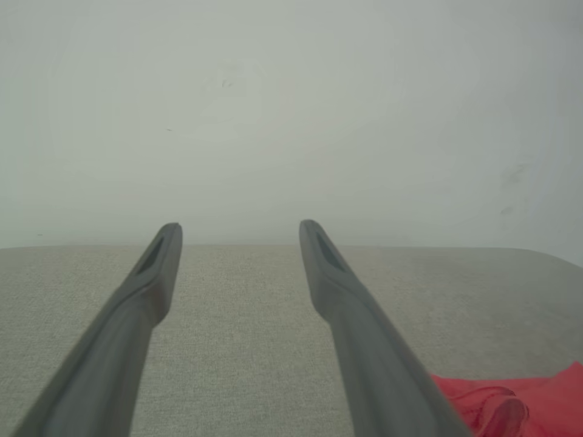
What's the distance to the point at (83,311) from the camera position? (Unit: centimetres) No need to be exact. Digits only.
29

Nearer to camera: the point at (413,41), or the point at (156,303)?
point at (156,303)

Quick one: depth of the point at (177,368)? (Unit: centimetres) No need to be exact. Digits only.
25

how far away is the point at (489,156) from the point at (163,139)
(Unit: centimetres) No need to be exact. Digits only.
75

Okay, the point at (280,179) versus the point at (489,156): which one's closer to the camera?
point at (280,179)

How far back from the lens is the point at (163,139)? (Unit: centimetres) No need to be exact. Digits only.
55

